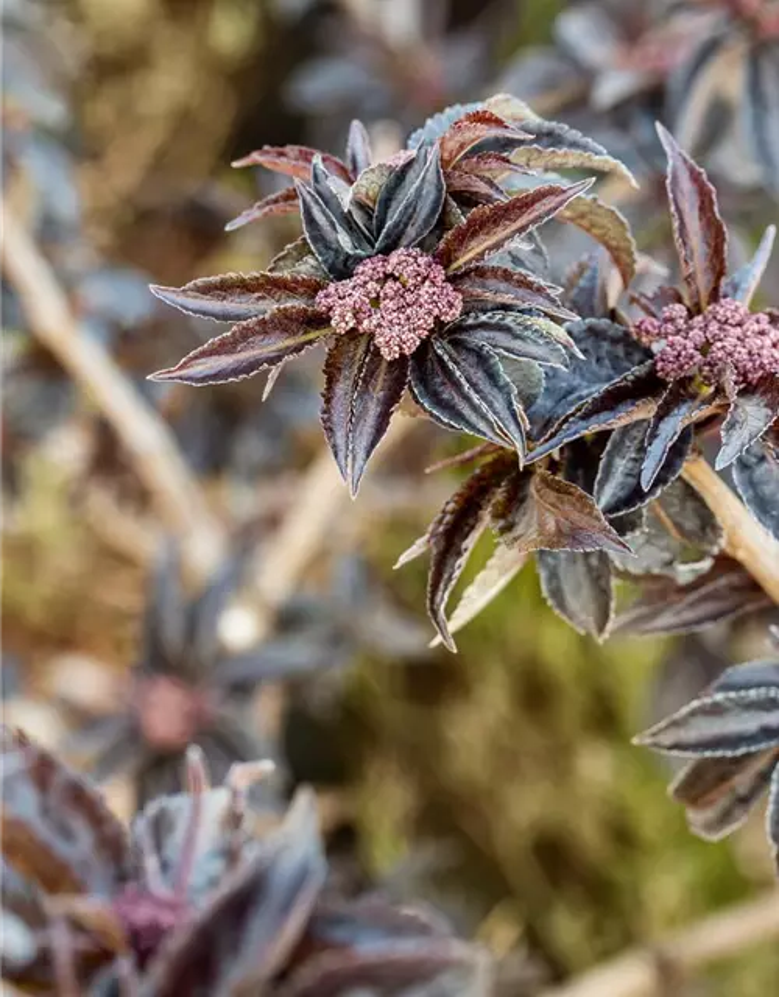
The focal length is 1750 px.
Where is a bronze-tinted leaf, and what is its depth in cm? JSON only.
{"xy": [250, 916], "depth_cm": 42.6}
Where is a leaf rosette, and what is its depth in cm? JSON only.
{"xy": [410, 276], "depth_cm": 35.9}
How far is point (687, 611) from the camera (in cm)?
43.7
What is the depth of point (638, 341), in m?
0.388
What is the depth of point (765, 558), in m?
0.409
